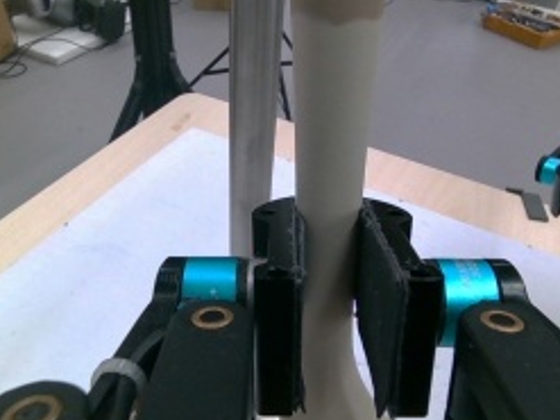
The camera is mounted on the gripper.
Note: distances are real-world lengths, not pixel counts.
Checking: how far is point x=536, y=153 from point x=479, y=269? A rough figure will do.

1946 millimeters.

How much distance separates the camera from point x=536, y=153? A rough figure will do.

1787 millimeters.

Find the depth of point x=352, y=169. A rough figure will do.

92 millimeters.

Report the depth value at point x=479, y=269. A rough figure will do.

76 millimeters.

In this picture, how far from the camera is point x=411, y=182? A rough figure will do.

549 millimeters.

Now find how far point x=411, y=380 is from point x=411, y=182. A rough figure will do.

494 millimeters.

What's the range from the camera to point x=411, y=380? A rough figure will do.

75 millimeters.

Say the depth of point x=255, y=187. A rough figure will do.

208 millimeters.

